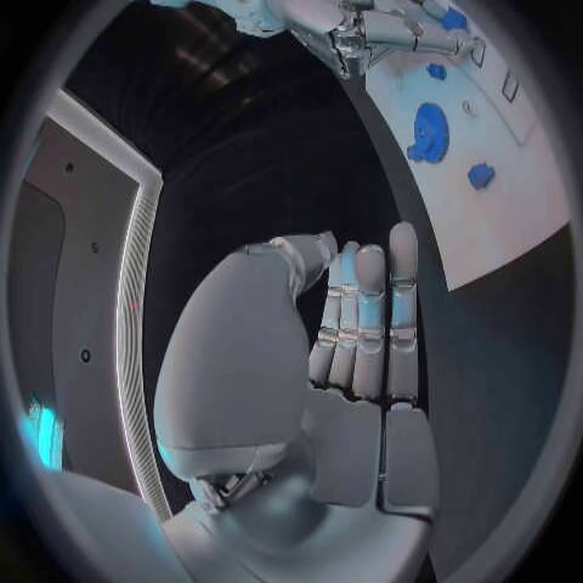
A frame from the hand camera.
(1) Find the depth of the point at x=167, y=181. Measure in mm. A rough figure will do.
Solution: 1153mm
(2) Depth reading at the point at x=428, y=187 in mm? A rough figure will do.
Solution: 159mm
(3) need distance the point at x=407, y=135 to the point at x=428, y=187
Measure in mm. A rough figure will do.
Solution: 76mm
